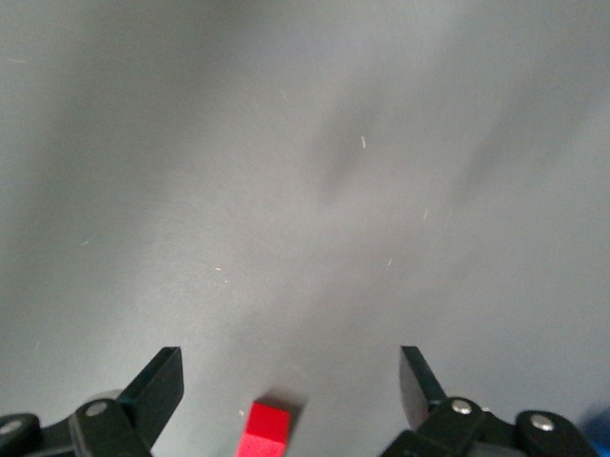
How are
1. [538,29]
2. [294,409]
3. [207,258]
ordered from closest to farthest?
1. [538,29]
2. [207,258]
3. [294,409]

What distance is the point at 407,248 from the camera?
27.4cm

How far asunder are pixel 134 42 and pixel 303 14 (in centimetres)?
11.3

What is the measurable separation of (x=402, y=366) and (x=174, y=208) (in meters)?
0.21

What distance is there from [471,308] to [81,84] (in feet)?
1.07

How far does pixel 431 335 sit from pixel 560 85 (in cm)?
19.7

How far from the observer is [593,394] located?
0.973 ft

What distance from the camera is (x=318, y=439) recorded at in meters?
0.33

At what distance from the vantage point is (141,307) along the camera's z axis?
0.31 metres

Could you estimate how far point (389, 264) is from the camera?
0.915 ft

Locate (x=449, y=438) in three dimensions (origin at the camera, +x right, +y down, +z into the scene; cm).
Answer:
(3.4, 5.1, 8.8)

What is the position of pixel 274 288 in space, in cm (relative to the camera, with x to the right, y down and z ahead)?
(-2.6, 4.7, 29.4)

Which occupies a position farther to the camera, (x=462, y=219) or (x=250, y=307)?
(x=250, y=307)

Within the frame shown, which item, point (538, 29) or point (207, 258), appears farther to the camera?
point (207, 258)

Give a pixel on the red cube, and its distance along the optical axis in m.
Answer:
[268,428], 0.305 m

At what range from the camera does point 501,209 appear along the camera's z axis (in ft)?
0.85

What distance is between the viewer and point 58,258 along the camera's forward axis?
0.29 meters

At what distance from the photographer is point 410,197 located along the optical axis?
0.26m
